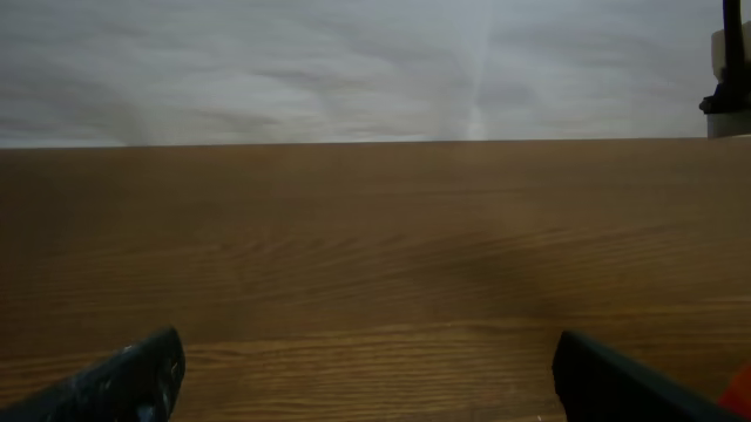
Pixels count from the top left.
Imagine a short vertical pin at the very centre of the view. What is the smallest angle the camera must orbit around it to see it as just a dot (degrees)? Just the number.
57
